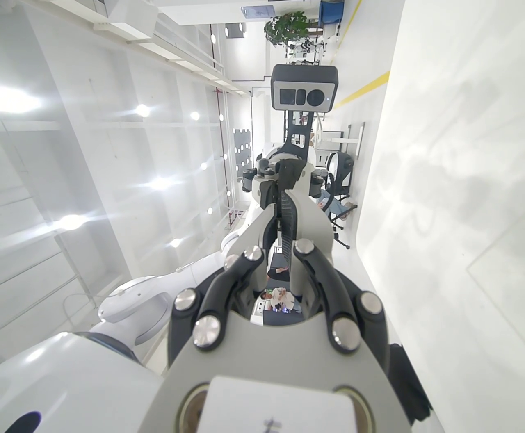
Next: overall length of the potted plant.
1.05 m
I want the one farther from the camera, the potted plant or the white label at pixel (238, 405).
the potted plant
